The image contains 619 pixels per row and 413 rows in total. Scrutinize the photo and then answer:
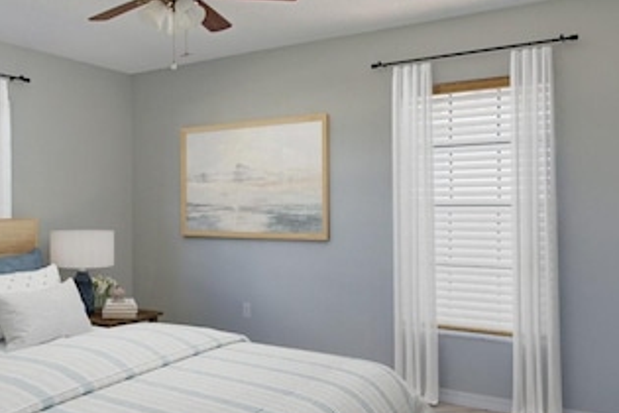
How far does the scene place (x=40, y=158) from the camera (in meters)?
4.63

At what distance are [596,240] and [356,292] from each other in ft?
5.32

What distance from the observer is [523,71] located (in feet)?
12.9

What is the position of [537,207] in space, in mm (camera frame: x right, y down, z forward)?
(1384, 3, 3891)

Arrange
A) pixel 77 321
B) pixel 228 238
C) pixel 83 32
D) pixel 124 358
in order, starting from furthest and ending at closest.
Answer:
pixel 228 238
pixel 83 32
pixel 77 321
pixel 124 358

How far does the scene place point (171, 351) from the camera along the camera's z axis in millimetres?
3038

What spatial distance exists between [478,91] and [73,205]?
3.28 metres

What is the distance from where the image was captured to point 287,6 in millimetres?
3816

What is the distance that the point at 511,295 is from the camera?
4057 millimetres

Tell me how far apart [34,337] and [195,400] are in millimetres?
1373

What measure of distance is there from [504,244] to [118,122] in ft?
11.3

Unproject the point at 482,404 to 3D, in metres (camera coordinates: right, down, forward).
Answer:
(1.13, 1.31, 4.20)

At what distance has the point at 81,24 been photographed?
398cm

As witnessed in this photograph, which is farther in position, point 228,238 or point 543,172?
point 228,238

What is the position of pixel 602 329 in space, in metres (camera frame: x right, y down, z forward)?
(1.73, 0.73, 3.84)

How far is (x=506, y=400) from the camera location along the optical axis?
13.6 ft

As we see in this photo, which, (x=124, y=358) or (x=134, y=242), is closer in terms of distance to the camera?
(x=124, y=358)

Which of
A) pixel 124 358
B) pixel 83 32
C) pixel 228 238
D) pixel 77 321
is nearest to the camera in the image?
pixel 124 358

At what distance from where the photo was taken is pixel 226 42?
15.2 feet

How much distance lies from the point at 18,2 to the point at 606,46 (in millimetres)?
3533

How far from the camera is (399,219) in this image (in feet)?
14.2

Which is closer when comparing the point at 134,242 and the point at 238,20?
the point at 238,20

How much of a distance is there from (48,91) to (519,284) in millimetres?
3762
